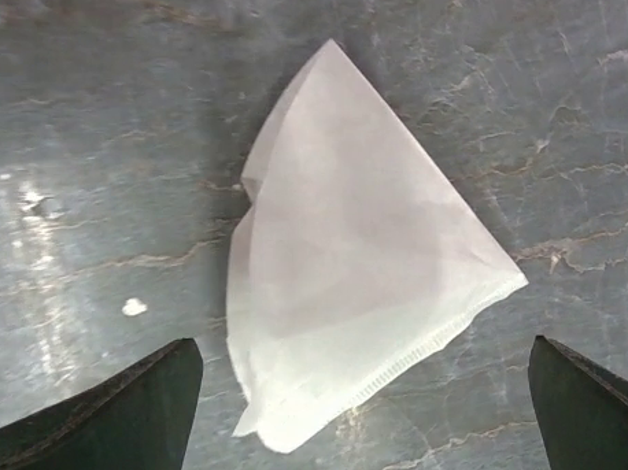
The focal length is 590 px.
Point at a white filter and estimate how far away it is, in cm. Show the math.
Pixel: (368, 259)
Edges: (226, 323), (431, 159)
Apparent span = √((431 − 226)² + (323 − 159)²) = 263 px
True span ≈ 9.3 cm
Distance from the camera = focal length × true span / apparent span = 590 × 9.3 / 263 = 20.9 cm
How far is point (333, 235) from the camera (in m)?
0.203
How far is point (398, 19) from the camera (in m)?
0.197
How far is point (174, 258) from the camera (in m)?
0.201
